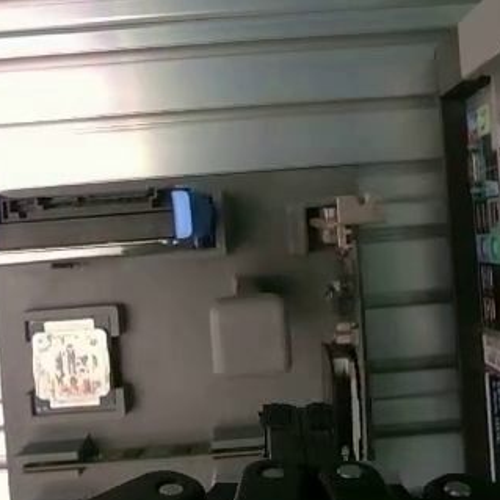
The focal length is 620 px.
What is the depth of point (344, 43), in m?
0.377
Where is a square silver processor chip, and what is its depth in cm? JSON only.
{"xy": [72, 372], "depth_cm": 35.0}
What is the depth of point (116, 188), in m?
0.371
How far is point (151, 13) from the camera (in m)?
0.375
